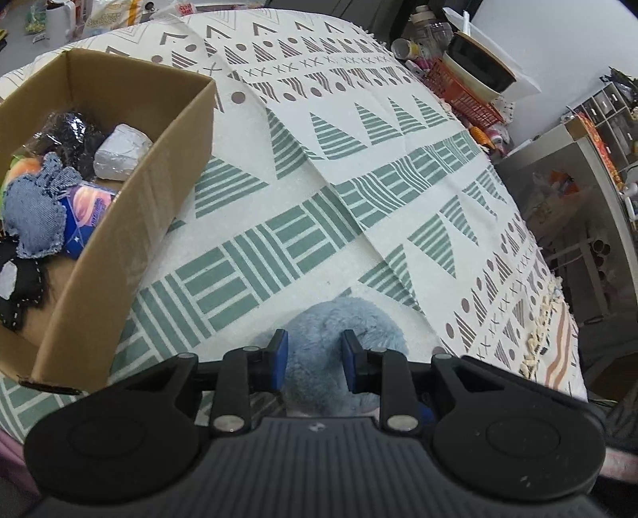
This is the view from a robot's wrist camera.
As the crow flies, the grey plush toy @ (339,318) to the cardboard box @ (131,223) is 4.7 inches.
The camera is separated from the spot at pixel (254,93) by 10.5 inches.
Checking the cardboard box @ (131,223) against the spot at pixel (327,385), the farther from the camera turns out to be the spot at pixel (327,385).
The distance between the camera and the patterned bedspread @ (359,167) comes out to 12.5 inches.
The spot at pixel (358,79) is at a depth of 15.6 inches.
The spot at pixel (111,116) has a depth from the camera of 7.1 inches.
